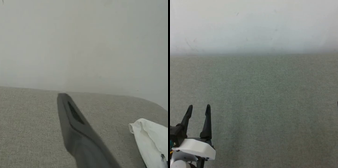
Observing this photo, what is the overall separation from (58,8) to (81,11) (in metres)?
0.058

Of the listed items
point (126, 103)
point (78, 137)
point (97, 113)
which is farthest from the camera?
point (126, 103)

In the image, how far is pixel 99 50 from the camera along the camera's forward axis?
1.819 ft

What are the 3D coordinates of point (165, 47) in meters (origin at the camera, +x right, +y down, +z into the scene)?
(0.206, -0.097, 0.580)

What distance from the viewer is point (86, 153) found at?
3.01 inches

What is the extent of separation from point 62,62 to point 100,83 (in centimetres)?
13.5

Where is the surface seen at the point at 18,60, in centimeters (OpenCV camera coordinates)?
(-18.7, -6.9, 53.0)

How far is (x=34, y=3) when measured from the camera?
0.459m

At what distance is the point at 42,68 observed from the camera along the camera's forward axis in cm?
55.6

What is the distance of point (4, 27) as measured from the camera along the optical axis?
0.474 metres

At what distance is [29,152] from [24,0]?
36.6cm

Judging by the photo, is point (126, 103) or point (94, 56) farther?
point (94, 56)

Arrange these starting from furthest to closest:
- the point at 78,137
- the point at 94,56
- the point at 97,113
the point at 94,56, the point at 97,113, the point at 78,137

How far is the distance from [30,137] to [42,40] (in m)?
0.298

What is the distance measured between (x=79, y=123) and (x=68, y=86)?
51.3 centimetres

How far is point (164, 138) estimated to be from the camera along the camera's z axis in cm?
31.6

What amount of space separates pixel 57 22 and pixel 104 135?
301 millimetres

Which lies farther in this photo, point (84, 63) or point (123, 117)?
point (84, 63)

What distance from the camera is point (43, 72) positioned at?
0.563 metres

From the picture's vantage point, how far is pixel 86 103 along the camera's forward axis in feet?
1.447

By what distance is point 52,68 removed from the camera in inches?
22.07

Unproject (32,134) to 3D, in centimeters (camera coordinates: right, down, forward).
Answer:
(-8.2, 8.3, 30.5)

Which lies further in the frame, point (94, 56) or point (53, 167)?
point (94, 56)
